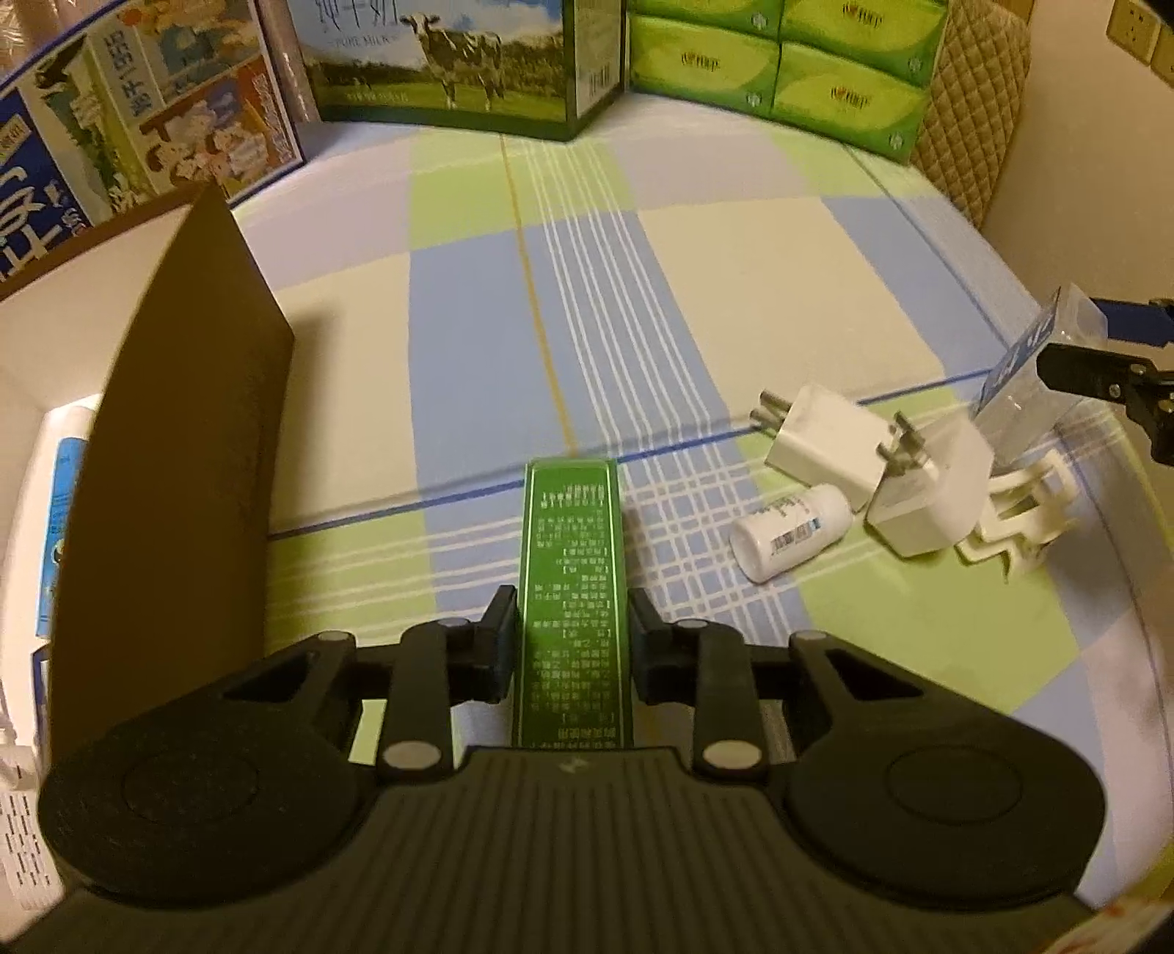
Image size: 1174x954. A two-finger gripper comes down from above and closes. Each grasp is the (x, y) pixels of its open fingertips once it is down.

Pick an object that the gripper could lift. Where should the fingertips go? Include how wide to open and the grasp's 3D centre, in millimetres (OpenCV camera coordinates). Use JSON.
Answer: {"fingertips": [[762, 490], [814, 587]], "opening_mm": 47, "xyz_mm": [90, 30, 214]}

